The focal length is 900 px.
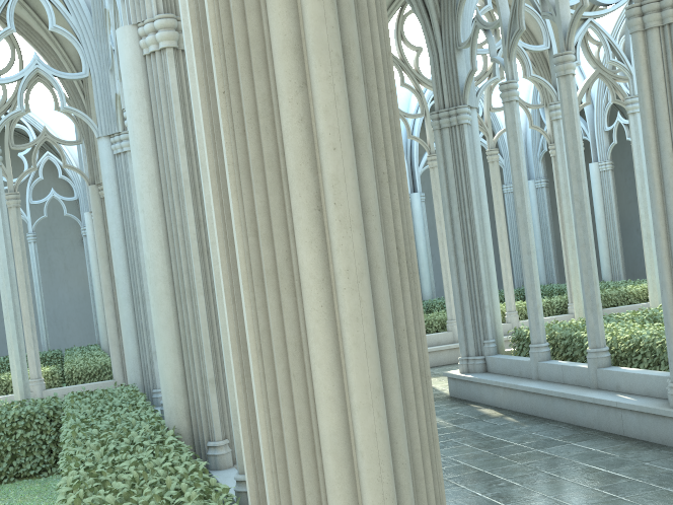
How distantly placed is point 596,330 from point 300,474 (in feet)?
24.1

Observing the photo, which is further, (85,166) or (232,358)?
(85,166)

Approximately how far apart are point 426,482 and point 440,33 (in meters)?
10.2

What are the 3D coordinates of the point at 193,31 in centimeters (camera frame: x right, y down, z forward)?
(-60, -91, 376)

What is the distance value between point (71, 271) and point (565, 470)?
22.4 m

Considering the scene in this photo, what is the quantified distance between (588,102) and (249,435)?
1668 centimetres

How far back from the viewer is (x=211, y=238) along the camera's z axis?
551 centimetres

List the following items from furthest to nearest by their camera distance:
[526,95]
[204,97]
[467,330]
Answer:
[526,95] > [467,330] > [204,97]

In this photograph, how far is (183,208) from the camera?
22.4ft

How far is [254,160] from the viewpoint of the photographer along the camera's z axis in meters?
3.30

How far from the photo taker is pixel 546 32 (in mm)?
13357

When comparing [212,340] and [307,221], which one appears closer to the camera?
[307,221]

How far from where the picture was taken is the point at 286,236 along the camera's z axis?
329 centimetres

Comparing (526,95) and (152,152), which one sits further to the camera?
(526,95)

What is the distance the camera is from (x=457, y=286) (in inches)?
503

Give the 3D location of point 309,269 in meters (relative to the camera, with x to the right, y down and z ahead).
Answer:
(-0.10, 0.06, 3.22)

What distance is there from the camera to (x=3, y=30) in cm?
1115

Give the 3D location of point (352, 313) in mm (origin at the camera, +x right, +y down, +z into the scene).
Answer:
(55, 216, 3150)

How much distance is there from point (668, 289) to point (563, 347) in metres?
3.13

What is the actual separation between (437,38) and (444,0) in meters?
0.50

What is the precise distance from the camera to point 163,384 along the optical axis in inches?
274

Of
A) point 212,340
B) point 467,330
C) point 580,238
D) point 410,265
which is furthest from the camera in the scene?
point 467,330

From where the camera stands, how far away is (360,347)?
3147 mm
